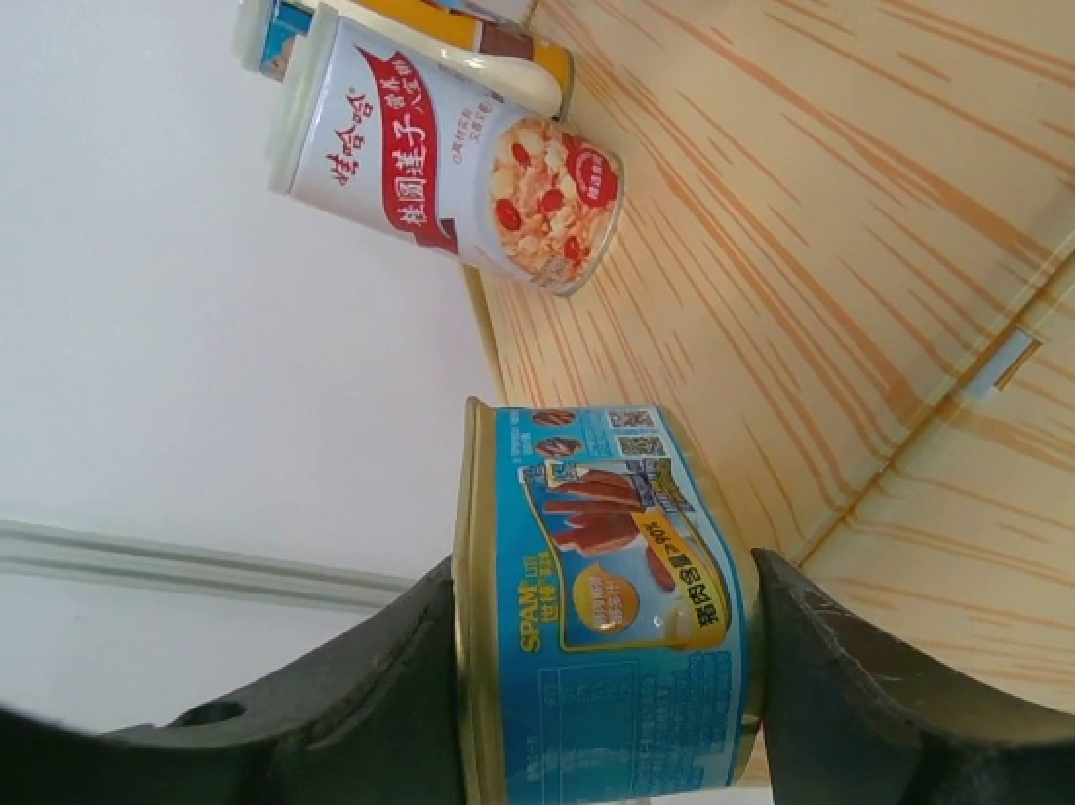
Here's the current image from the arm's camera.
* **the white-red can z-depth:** 256 mm
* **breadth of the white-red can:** 61 mm
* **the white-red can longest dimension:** 121 mm
